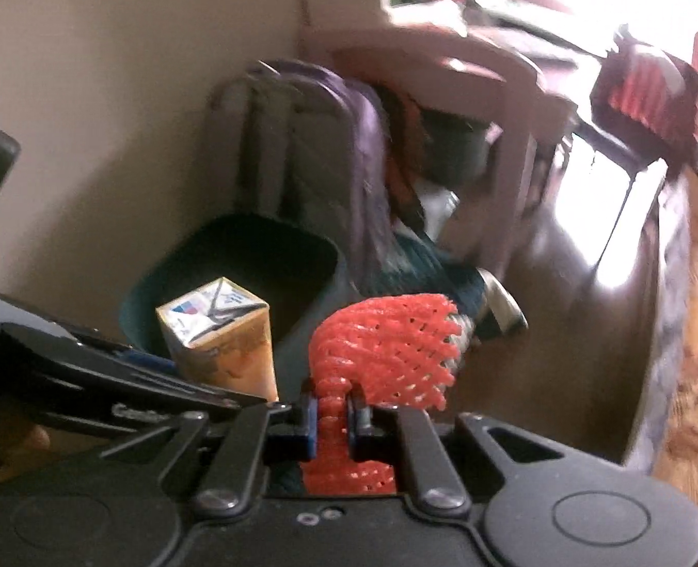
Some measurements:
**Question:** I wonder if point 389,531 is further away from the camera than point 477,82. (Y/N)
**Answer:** N

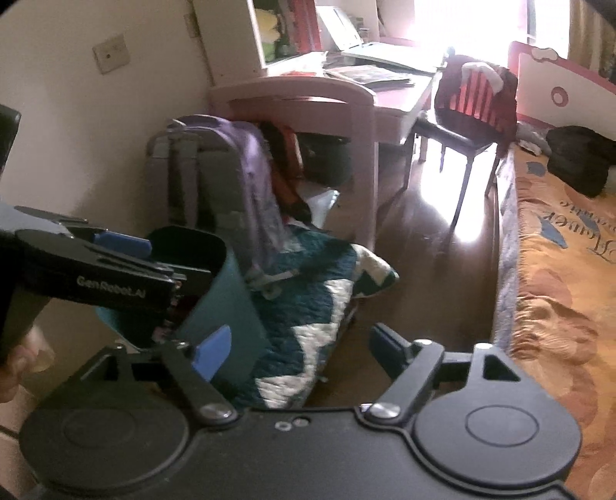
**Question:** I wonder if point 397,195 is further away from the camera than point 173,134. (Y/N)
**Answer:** Y

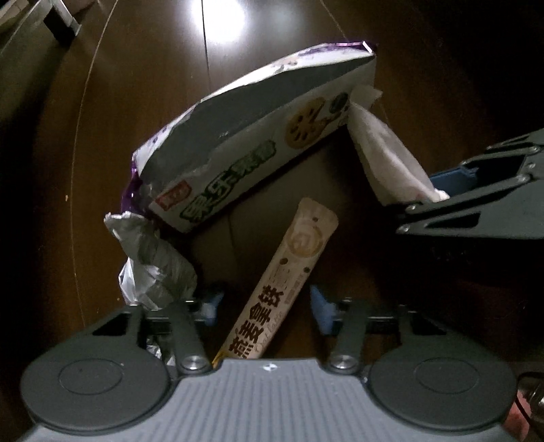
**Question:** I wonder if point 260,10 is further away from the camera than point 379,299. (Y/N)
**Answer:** Y

